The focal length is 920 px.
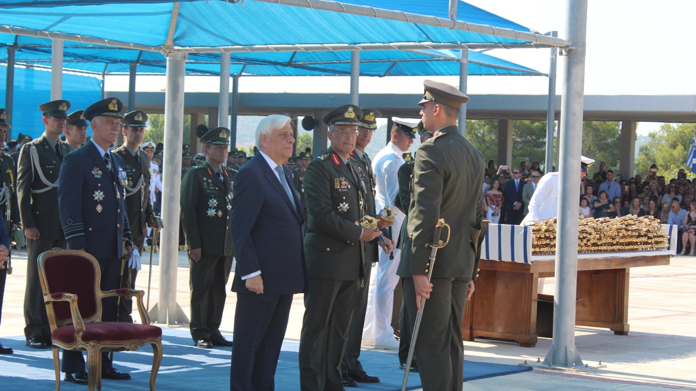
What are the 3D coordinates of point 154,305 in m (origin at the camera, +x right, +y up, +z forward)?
(-2.05, -1.16, 9.66)

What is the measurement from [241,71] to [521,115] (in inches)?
398

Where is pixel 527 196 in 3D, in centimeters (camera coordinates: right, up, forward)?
(415, -3, 2120)

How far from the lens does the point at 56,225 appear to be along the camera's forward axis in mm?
7598

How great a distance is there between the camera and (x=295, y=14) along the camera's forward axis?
8883 mm

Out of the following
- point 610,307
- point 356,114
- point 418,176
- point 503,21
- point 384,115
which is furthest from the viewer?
point 384,115

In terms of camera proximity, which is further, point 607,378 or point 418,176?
point 607,378

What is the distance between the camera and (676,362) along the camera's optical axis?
324 inches

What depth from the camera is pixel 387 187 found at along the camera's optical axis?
813 cm

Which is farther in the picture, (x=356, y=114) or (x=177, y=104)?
(x=177, y=104)

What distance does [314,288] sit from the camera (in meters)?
5.99

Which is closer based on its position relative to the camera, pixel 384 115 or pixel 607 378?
pixel 607 378

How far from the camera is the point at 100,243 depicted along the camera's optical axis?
644 centimetres

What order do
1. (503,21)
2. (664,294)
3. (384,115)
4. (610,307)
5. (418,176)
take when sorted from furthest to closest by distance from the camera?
(384,115) > (664,294) > (610,307) > (503,21) > (418,176)

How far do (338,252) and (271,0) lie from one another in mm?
1678

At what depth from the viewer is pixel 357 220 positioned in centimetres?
622

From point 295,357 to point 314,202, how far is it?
218 cm

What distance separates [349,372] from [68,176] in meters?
2.45

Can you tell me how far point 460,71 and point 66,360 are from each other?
9.66 metres

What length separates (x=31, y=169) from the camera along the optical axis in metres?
7.56

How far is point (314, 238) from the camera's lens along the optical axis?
609 centimetres

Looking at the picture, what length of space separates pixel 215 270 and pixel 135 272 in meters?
0.76

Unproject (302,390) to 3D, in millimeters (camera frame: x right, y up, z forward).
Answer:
(-292, -1250, 5863)
